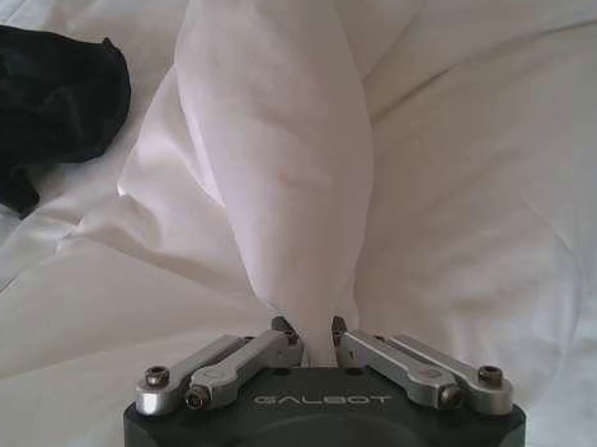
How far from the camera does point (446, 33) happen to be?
1.297 feet

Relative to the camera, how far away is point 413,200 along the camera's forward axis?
381mm

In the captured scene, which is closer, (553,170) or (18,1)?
(553,170)

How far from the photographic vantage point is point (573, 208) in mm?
360

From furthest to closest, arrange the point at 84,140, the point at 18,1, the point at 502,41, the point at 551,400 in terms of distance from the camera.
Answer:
1. the point at 18,1
2. the point at 84,140
3. the point at 502,41
4. the point at 551,400

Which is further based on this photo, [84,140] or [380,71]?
[84,140]

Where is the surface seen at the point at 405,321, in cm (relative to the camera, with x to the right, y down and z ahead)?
(7.4, 6.8, 34.9)

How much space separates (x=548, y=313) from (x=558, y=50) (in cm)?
20.8

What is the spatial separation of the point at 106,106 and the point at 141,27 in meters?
0.200

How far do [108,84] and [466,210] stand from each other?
1.362 ft

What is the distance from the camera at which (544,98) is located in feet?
1.228

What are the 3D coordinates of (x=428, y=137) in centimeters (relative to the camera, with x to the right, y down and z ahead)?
(9.6, -6.4, 36.9)

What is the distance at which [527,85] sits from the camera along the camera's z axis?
37.9 centimetres

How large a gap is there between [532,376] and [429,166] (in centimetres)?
16.0

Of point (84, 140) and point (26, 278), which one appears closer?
point (26, 278)

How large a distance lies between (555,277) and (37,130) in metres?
0.513

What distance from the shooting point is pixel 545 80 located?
38.2 centimetres

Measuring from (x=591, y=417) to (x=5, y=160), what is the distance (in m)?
0.550

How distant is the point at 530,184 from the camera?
14.06 inches

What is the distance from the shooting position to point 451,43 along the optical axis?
0.396 metres

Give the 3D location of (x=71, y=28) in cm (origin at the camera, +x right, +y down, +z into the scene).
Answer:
(-33.1, -28.5, 70.3)

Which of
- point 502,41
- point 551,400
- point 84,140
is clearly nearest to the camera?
point 551,400

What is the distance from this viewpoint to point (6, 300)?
402mm
